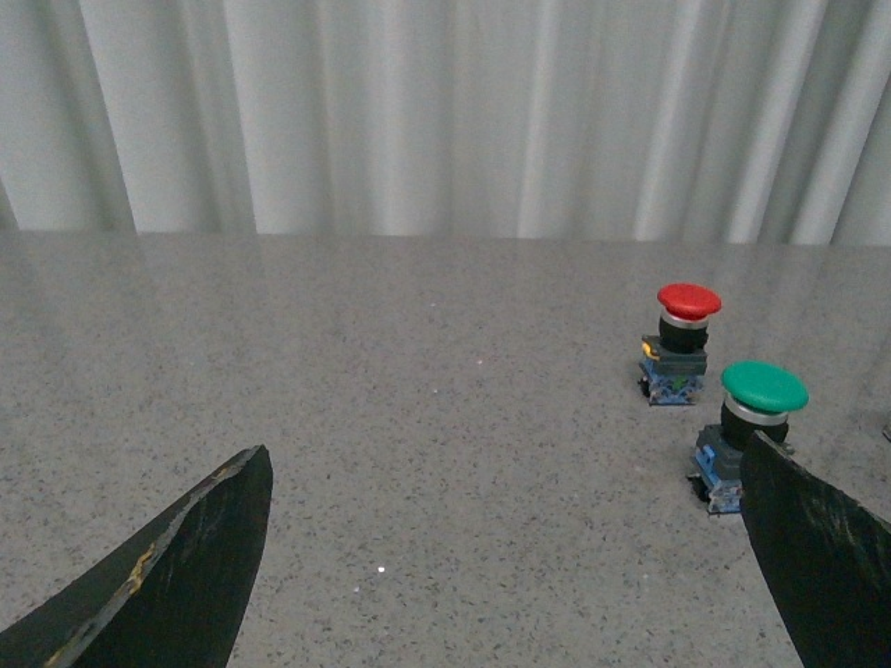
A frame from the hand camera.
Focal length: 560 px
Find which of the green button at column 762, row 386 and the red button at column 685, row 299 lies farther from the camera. The red button
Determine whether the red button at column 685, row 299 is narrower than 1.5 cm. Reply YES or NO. NO
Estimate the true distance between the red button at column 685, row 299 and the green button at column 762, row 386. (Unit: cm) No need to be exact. 9 cm
